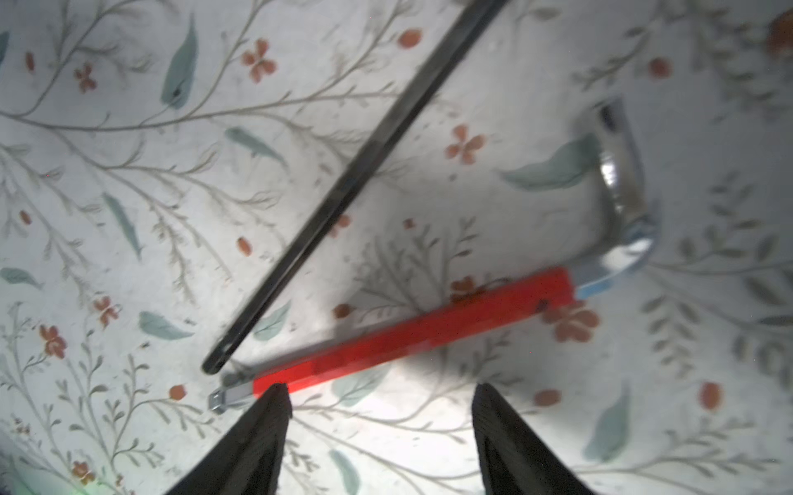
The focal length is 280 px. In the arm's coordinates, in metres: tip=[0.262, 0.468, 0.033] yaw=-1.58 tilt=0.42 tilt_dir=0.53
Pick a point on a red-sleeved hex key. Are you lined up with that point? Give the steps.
Red-sleeved hex key: at (412, 335)
Where the gripper would land: (390, 367)
Error right in the image ≈ 0.009 m
Error up in the image ≈ 0.015 m
Image right, in the arm's axes = (cos(yaw), sin(yaw)) = (cos(-1.58), sin(-1.58)) = (-0.009, -1.000)
Image up, in the arm's axes = (-sin(yaw), cos(yaw)) = (1.000, -0.009)
Move = error right × image right + error up × image up = 0.009 × (-0.009, -1.000) + 0.015 × (1.000, -0.009) = (0.015, -0.009) m
Target = tip + move = (0.262, 0.468) + (0.015, -0.009) = (0.277, 0.459) m
Length of the move = √(0.015² + (-0.009)²) = 0.017 m
Lined up (within 0.02 m)? 0.017 < 0.02, so yes
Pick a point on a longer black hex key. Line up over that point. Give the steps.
Longer black hex key: at (343, 192)
Where the gripper would land: (390, 367)
Error right in the image ≈ -0.017 m
Error up in the image ≈ 0.067 m
Image right, in the arm's axes = (cos(yaw), sin(yaw)) = (cos(-1.58), sin(-1.58)) = (-0.009, -1.000)
Image up, in the arm's axes = (-sin(yaw), cos(yaw)) = (1.000, -0.009)
Move = error right × image right + error up × image up = -0.017 × (-0.009, -1.000) + 0.067 × (1.000, -0.009) = (0.067, 0.016) m
Target = tip + move = (0.262, 0.468) + (0.067, 0.016) = (0.329, 0.484) m
Length of the move = √(0.067² + 0.016²) = 0.069 m
Lined up before the move (within 0.02 m)? 0.069 ≥ 0.02, so no
